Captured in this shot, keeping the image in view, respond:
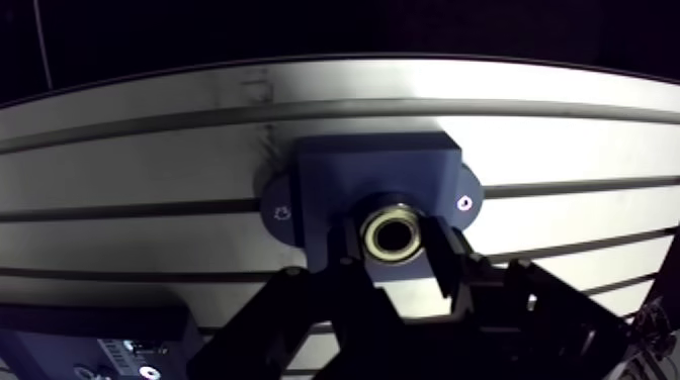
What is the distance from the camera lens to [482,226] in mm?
219

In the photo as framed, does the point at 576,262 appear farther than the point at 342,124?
Yes

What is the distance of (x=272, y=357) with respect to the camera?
10.2 cm

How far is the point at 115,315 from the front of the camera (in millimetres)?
236

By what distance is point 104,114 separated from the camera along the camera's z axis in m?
0.177

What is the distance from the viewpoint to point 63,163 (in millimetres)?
189

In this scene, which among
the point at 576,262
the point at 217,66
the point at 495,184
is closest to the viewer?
the point at 217,66

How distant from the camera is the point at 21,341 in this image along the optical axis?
0.845ft

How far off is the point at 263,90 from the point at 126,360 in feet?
0.781

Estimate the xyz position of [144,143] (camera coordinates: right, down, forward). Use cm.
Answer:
(-9.5, -2.7, 18.7)

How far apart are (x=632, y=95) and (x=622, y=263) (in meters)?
0.144

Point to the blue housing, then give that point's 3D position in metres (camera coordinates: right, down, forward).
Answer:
[372, 170], at (0.021, -0.011, 0.174)

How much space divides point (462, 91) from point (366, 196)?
0.072 meters

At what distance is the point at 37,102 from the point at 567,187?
1.058ft

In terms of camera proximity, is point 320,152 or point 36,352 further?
point 36,352

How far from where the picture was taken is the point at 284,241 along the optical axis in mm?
206

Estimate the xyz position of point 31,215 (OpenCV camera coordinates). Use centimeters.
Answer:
(-20.0, 1.5, 20.9)

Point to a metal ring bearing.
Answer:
(393,232)

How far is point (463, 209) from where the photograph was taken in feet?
0.660
